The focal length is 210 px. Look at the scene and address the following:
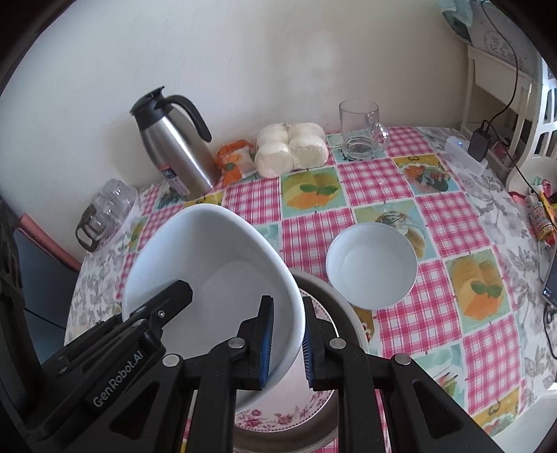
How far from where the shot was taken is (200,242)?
131mm

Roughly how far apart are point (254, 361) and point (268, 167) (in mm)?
390

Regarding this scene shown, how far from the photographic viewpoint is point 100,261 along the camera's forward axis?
1.599 feet

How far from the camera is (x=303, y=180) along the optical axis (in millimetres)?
406

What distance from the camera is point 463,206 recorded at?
0.286m

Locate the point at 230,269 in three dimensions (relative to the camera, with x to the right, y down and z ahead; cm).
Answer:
(-3.7, 1.7, 14.9)

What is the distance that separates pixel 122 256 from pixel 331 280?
20.99 inches

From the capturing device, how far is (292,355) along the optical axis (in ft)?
0.260

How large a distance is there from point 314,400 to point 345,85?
0.608m

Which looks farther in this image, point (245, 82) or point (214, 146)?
point (214, 146)

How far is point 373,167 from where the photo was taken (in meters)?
0.386

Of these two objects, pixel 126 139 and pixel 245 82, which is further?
pixel 126 139

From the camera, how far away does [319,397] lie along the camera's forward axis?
17.8cm

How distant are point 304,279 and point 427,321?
181 millimetres

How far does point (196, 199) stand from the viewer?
0.479 m

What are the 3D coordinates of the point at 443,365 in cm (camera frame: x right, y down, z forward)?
(20.9, 15.5, 18.6)

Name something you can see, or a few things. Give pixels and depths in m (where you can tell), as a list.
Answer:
- glass mug (360, 131)
- small white bowl (370, 267): 0.262 m
- large white bowl (216, 265): 0.149 m
- wider grey plate (348, 314): 0.207 m
- floral-rimmed plate (299, 415): 0.171 m
- steel thermos jug (174, 146): 0.369 m

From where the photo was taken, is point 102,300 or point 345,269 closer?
point 345,269
